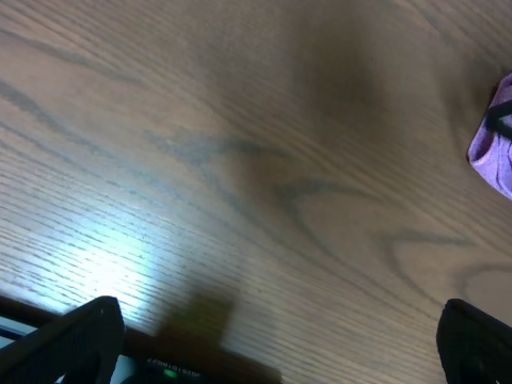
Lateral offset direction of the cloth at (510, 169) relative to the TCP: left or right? Right.
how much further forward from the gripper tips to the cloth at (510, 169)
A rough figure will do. Roughly 0.25 meters.
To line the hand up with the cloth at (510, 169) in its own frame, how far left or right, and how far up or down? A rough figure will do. Right: 0.23 meters and down: 0.06 meters.
